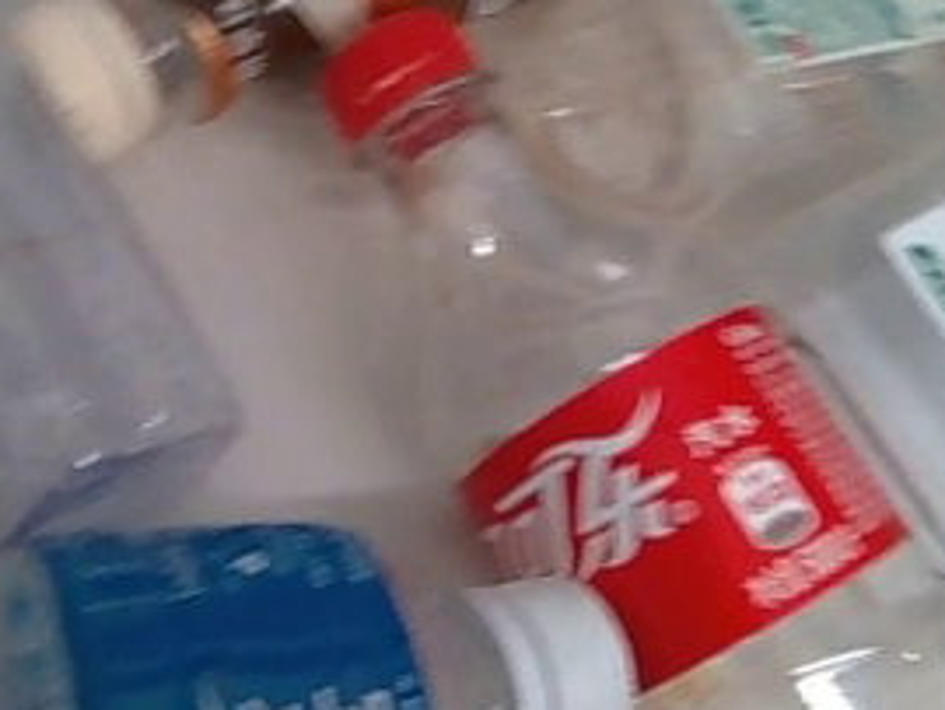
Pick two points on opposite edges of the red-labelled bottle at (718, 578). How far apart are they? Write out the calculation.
Real span ≈ 4.9 cm
Edge pixels: (632, 640), (874, 468)
Span in the image = √((874 - 632)² + (640 - 468)²) = 297 px
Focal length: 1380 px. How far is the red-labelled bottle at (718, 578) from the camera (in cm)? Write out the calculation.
Distance = focal length · real span / span in the image = 1380 · 4.9 / 297 = 22.8 cm
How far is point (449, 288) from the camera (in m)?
0.254
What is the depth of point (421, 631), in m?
0.204
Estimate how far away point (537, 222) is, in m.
0.245
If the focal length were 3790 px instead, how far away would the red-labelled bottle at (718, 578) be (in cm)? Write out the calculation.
Distance = focal length · real span / span in the image = 3790 · 4.9 / 297 = 62.5 cm
